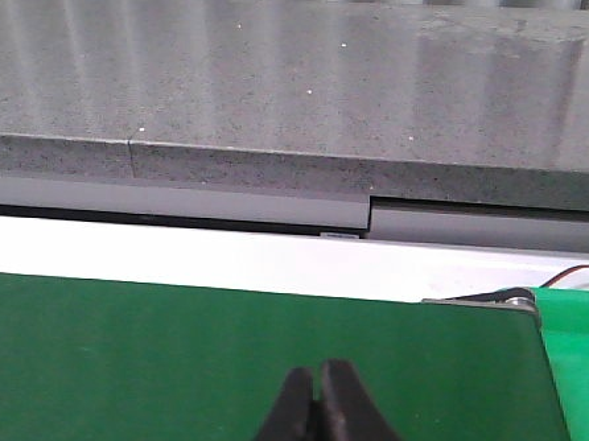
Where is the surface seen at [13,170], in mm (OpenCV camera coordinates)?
(-267, -47, 634)

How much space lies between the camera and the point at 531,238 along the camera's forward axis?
2.027 ft

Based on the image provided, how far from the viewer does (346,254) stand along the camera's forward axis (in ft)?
2.02

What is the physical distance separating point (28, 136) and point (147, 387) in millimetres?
335

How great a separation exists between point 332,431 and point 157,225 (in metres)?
0.59

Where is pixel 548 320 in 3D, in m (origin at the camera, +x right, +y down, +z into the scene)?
(0.202, 0.079, 0.511)

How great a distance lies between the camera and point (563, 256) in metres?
0.61

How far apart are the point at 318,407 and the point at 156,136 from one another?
554 millimetres

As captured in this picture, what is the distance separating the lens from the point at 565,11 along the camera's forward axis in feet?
3.50

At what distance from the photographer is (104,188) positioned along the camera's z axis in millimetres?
639

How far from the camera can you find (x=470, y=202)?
0.60 metres

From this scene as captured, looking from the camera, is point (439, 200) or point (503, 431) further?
point (439, 200)

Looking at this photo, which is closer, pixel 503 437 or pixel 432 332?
pixel 503 437

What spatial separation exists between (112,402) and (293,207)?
304 millimetres

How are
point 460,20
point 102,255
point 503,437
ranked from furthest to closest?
1. point 460,20
2. point 102,255
3. point 503,437

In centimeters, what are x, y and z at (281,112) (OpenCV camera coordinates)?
(-1.3, -11.1, 67.8)

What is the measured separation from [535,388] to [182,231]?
0.38 metres

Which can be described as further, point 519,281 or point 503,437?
point 519,281

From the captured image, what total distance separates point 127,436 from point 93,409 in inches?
1.14

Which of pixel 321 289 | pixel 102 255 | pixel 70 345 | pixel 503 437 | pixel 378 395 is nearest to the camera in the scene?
pixel 503 437

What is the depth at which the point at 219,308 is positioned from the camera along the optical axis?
438 millimetres

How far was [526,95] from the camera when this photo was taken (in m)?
0.73

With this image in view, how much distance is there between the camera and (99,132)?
62.5 centimetres
